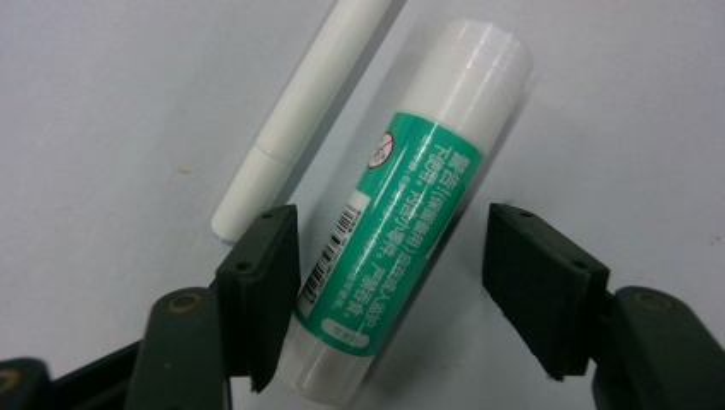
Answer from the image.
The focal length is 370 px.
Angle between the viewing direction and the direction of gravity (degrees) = 6
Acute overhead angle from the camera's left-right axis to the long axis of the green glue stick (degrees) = 62
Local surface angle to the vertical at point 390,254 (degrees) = 79
